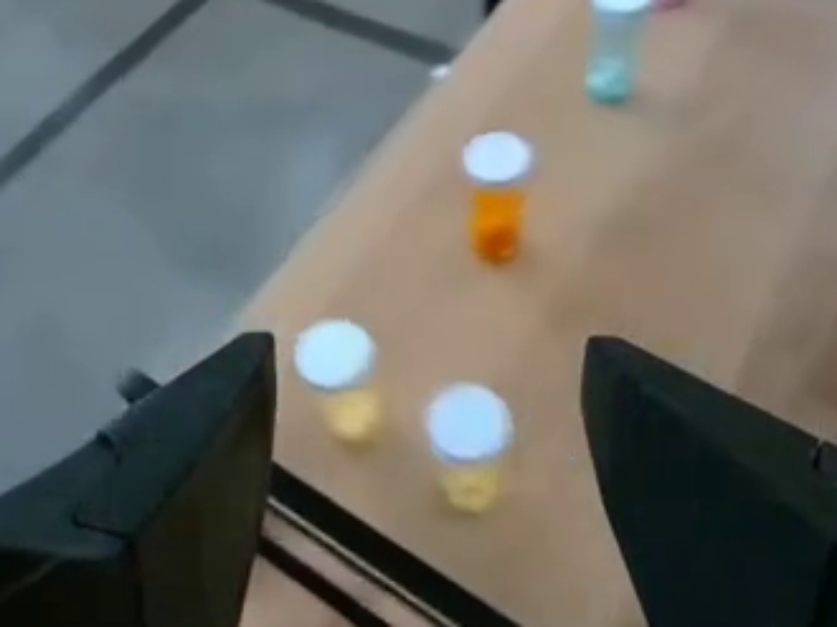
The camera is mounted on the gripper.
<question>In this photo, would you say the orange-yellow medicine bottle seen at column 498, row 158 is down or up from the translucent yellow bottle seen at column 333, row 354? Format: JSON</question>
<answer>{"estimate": "up"}</answer>
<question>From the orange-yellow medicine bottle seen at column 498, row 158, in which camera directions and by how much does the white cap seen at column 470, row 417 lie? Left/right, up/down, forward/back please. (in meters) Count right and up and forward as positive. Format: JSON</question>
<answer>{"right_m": -0.019, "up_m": -0.089, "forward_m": -0.064}</answer>
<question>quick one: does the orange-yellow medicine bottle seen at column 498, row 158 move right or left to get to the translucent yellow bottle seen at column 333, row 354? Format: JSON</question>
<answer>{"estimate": "left"}</answer>
